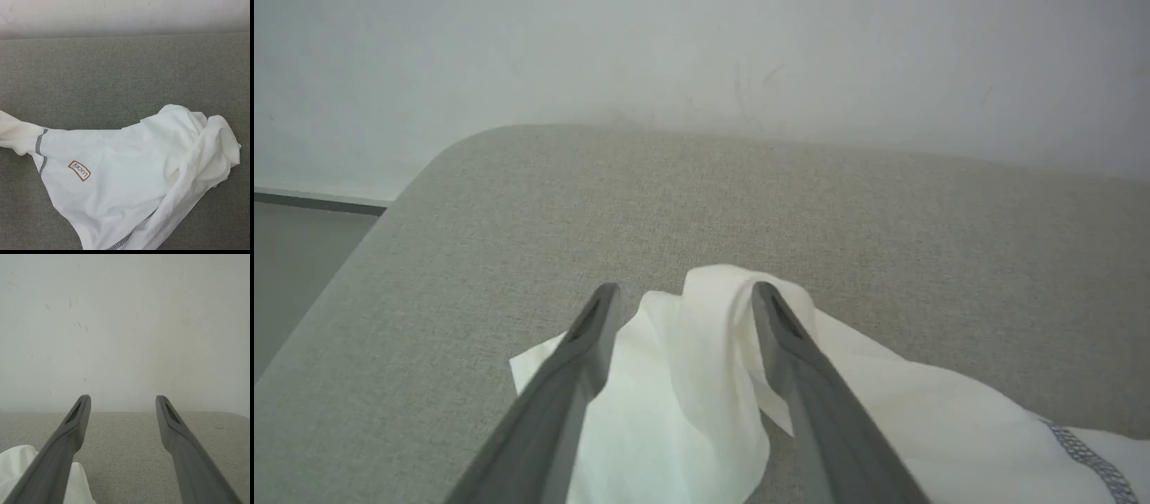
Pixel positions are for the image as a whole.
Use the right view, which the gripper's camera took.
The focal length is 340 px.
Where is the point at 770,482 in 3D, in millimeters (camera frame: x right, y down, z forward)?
(32, 106, 153)

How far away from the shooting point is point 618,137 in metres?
0.347

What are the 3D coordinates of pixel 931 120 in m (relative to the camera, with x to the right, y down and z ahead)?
(0.258, -0.136, 0.374)

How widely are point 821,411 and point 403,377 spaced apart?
0.241 m

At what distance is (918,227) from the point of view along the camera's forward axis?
0.248 metres

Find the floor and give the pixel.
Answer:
(296, 266)

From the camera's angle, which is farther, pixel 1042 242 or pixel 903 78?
pixel 903 78

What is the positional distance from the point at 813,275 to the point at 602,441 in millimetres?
153

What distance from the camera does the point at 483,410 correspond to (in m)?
0.181

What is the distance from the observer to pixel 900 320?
19.8 cm

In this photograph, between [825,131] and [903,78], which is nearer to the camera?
[903,78]

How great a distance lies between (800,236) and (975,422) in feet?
0.458

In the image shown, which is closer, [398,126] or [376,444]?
[376,444]

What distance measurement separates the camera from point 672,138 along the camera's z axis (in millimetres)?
339

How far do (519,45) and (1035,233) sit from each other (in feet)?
1.771

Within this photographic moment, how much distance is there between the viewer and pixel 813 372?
7.3 cm

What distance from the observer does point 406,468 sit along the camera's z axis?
0.166 meters

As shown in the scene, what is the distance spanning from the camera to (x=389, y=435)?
17.7 cm
